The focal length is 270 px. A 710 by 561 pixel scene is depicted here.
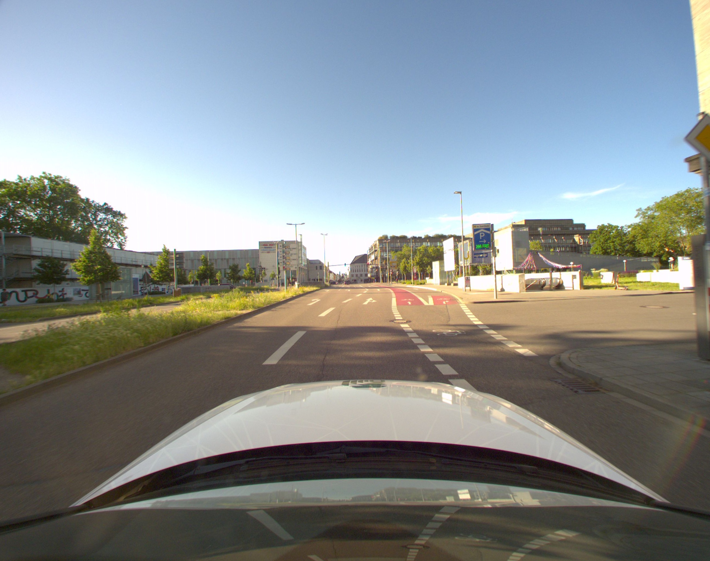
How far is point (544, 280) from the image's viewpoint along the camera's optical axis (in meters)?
22.5

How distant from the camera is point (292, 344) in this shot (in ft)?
20.3

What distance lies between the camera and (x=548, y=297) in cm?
1471

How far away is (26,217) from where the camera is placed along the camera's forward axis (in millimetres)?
52700

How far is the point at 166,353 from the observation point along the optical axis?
5.59m

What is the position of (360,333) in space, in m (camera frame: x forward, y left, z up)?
(7.36, -0.02, -1.48)

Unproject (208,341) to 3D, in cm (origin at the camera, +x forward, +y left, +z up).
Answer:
(667, 380, -155)

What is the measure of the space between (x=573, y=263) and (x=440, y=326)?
80469 millimetres

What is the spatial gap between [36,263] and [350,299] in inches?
1810

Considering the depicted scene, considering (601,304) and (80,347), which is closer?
(80,347)

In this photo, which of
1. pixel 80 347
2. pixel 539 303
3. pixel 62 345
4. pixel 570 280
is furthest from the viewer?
pixel 570 280

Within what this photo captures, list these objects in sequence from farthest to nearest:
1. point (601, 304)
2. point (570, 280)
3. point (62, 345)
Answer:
point (570, 280) → point (601, 304) → point (62, 345)

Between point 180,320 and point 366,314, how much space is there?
6478 mm

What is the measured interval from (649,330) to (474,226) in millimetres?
9548

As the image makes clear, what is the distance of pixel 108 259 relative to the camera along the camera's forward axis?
23438mm

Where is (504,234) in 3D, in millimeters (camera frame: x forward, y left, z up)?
(71836, -38965, 11925)

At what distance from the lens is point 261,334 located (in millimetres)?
7429

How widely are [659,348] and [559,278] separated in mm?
21226

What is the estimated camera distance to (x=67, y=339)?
540 centimetres

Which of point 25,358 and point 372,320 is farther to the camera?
point 372,320

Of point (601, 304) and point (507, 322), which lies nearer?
point (507, 322)

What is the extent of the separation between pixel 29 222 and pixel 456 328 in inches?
2975

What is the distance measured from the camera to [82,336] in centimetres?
527
